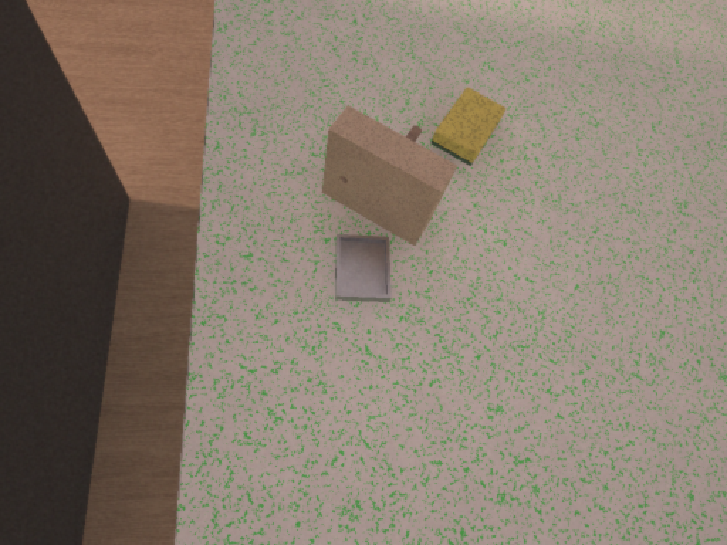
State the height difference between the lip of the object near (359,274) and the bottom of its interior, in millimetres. 8
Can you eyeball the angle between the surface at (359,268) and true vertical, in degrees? 90
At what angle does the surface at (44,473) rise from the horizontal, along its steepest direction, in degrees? 90
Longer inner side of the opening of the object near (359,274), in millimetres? 65
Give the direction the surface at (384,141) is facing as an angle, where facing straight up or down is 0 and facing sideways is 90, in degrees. 0
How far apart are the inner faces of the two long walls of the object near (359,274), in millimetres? 50
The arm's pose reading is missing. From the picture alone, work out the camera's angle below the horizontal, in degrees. 65
